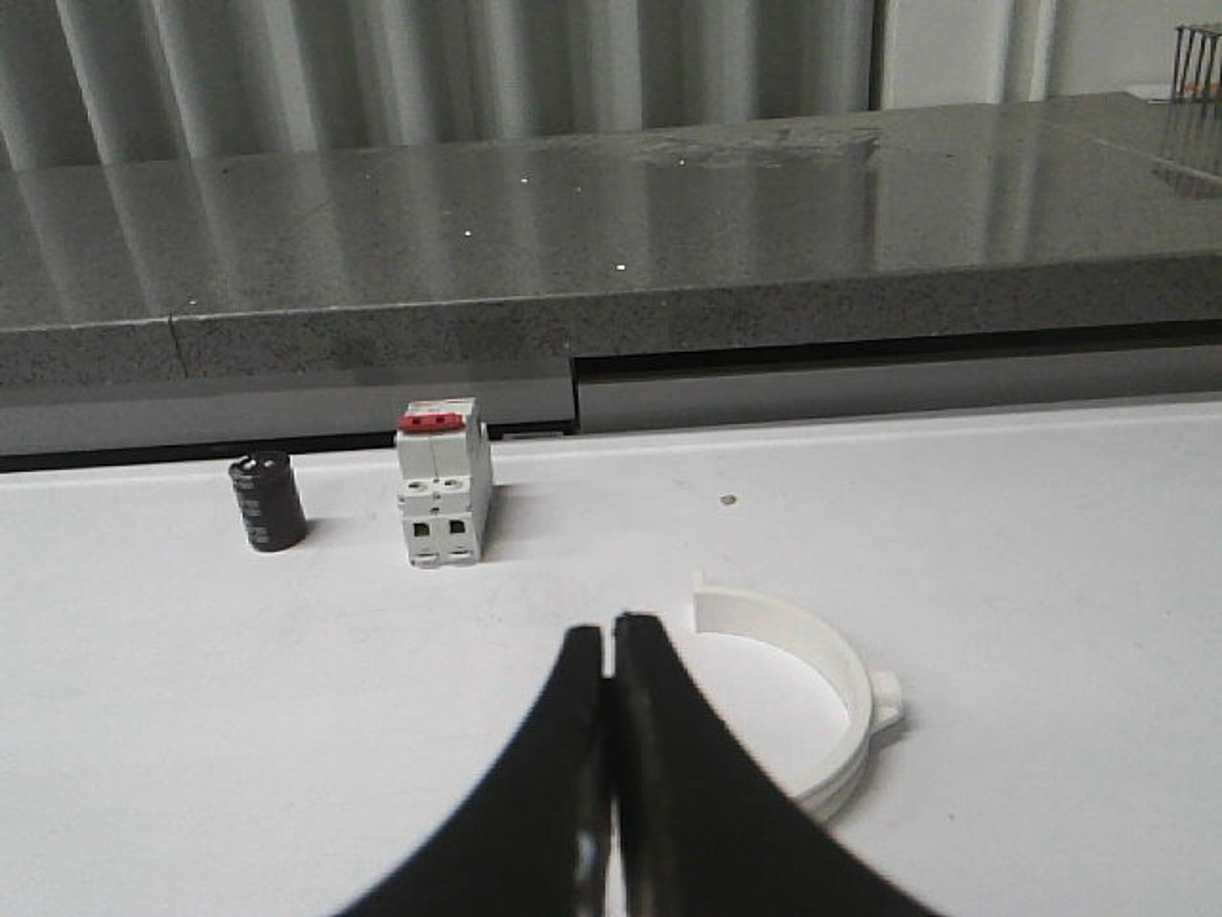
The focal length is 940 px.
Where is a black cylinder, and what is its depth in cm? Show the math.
Pixel: (270, 501)
Edges: (255, 452), (283, 549)
Apparent span = √((283 - 255)² + (549 - 452)²) = 101 px
True span ≈ 5.3 cm
Depth = focal length · true span / apparent span = 940 · 5.3 / 101 = 49.3 cm
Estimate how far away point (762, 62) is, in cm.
102.9
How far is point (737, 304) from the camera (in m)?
0.536
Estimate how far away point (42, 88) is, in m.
1.070
